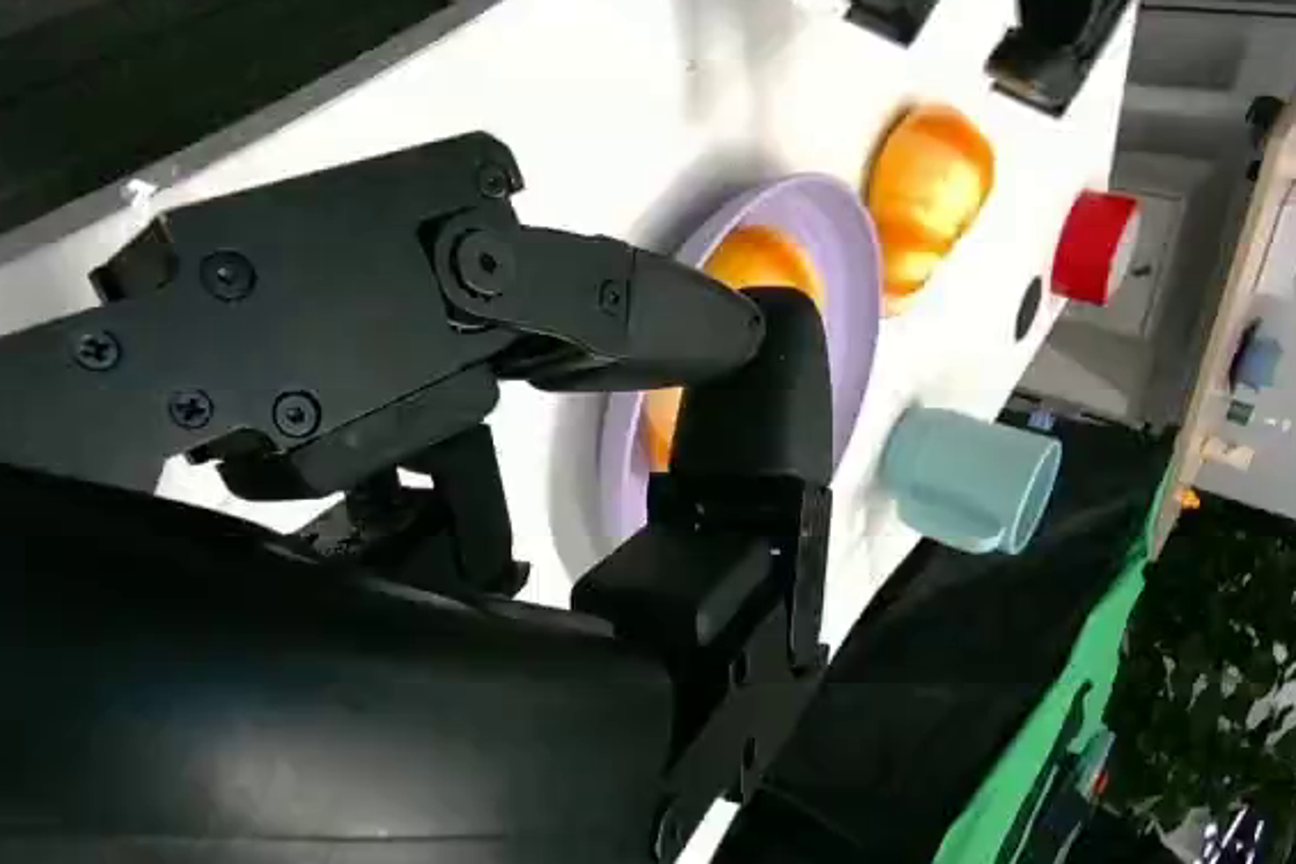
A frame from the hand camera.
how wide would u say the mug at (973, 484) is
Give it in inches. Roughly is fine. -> 4 in
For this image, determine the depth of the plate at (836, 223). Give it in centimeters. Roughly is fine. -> 38 cm
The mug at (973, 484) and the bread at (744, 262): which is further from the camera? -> the mug
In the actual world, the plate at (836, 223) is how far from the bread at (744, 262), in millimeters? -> 84 mm
